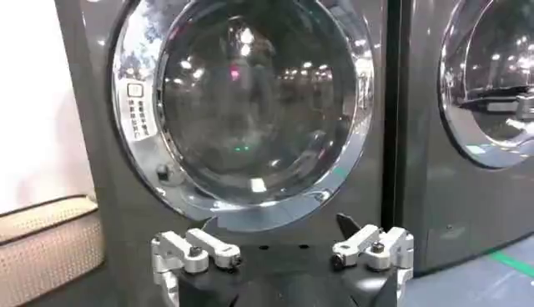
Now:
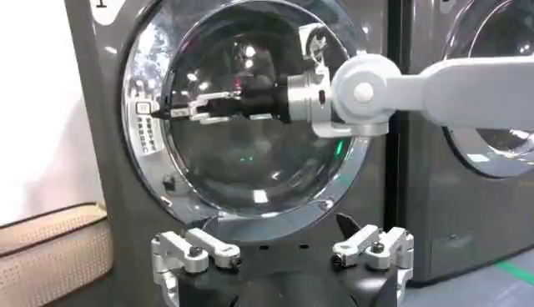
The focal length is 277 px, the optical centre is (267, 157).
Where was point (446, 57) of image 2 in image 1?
[445, 48]
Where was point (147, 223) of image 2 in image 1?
[141, 214]
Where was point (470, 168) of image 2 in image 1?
[467, 159]
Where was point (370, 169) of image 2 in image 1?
[368, 162]
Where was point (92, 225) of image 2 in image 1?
[81, 218]
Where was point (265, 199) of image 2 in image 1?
[263, 188]
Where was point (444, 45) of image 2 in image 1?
[443, 36]
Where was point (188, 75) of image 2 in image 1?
[182, 62]
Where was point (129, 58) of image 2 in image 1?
[118, 42]
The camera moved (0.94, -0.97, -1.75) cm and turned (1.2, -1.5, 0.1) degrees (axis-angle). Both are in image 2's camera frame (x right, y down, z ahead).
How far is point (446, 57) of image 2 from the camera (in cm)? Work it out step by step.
Same point in image 1: (445, 48)
Lens distortion: small
Without the rotation = (445, 48) rotated by (-1.2, 1.5, -0.1) degrees = (454, 53)
Shift in x = 454 − 446 = 8 px, too small to triangulate
Depth by eye ≈ 72.6 cm
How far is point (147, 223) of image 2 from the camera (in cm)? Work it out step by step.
Same point in image 1: (141, 214)
Lens distortion: small
Without the rotation = (141, 214) rotated by (-1.2, 1.5, -0.1) degrees = (149, 220)
Shift in y = 220 − 223 = -3 px, too small to triangulate
Depth by eye ≈ 56.8 cm
